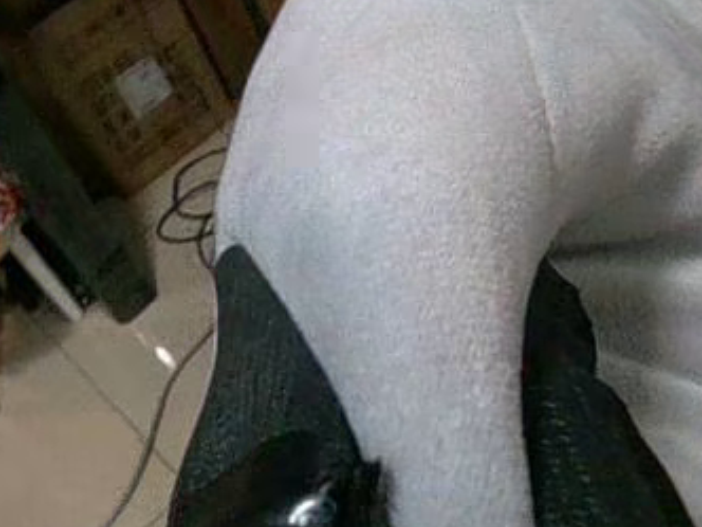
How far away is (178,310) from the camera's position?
52.01 inches

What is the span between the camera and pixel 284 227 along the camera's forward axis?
0.248 ft

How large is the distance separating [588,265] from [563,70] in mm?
32

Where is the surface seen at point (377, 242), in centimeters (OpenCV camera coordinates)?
(0.2, -0.2, 6.5)

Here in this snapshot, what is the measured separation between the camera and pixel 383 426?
6.2cm

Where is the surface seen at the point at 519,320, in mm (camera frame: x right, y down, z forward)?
(12, 4, 62)

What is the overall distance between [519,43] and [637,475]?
0.040m

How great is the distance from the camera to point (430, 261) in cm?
6.2

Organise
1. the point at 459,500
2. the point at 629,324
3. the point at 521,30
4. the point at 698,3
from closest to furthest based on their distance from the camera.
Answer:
the point at 459,500, the point at 521,30, the point at 629,324, the point at 698,3

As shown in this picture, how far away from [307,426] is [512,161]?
0.026m

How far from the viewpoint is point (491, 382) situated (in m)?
0.059

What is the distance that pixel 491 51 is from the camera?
0.077 meters

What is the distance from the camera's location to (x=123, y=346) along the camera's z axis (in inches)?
51.53

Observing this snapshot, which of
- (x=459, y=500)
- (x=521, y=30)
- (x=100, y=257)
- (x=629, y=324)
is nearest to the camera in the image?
(x=459, y=500)

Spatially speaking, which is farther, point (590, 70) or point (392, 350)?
point (590, 70)

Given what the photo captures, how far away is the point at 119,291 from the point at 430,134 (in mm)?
1304

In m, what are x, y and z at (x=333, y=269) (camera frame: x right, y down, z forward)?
(-0.001, 0.000, 0.068)

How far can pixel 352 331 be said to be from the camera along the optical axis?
0.214 feet

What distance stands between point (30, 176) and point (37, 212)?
57 mm

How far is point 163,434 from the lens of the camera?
45.82 inches

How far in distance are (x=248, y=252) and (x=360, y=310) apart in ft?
0.067

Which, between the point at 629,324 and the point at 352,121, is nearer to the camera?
the point at 352,121

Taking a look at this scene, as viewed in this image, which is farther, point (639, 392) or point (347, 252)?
point (639, 392)
